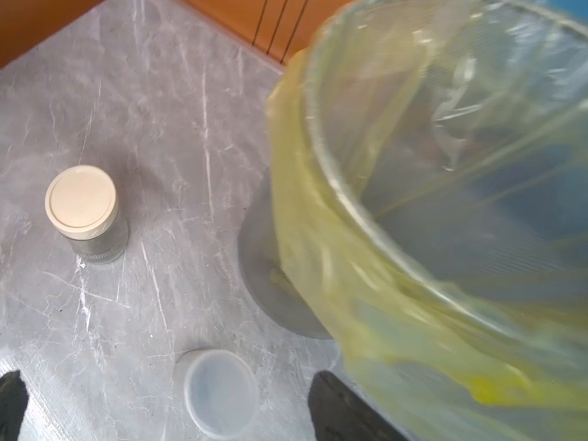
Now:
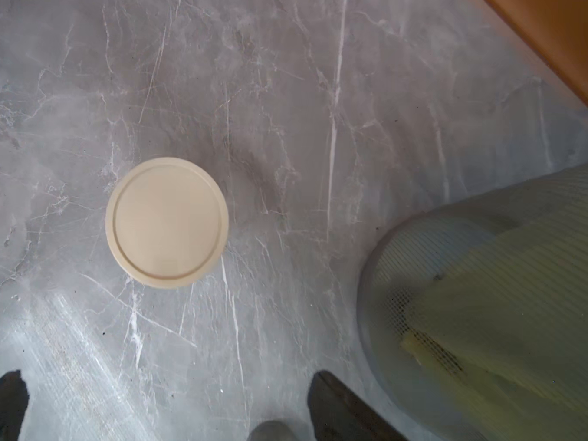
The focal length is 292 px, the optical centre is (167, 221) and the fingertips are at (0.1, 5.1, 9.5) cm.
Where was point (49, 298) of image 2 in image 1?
[19, 292]
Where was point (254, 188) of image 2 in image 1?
[159, 196]
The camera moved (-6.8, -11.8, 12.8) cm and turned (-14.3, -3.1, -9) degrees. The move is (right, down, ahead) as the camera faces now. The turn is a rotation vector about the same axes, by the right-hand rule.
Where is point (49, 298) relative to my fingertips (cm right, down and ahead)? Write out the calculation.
In image 1: (19, 292)
Lens distortion: small
Without the rotation = (19, 292) rotated by (14.3, 3.1, 9) degrees = (38, 196)
Shift in y = 196 - 298 = -102 px
Pixels from centre = 196 - 221 = -25 px
Depth = (focal length × move down - pixels from centre × move ahead) / shift = (292 × (-11.8) - (-25) × 12.8) / (-102) = (-3445.6 - (-320)) / (-102) = -3125.6 / (-102) = 30.6 cm
Right of the camera ≈ -12.4 cm
Down from the camera ≈ 7.5 cm
From the fingertips = (right, down, depth) - fingertips = (-12.4, 7.5, 30.6) - (0.1, 5.1, 9.5) = (-12.5, 2.4, 21.1) cm
If I closed now, would that point be between the fingertips? no
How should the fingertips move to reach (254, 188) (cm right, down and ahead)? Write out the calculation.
In image 1: (159, 196)
Lens distortion: small
Without the rotation = (159, 196) rotated by (14.3, 3.1, 9) degrees = (185, 120)
Shift in x = 185 - 254 = -69 px
Pixels from centre = 185 - 167 = 18 px
Depth = (focal length × move right - pixels from centre × move ahead) / shift = (292 × (-6.8) - 18 × 12.8) / (-69) = (-1985.6 - 230.4) / (-69) = -2216 / (-69) = 32.1 cm
Right of the camera ≈ 9.6 cm
Down from the camera ≈ -3.4 cm
From the fingertips = (right, down, depth) - fingertips = (9.6, -3.4, 32.1) - (0.1, 5.1, 9.5) = (9.5, -8.5, 22.6) cm
If I closed now, would that point be between the fingertips? no
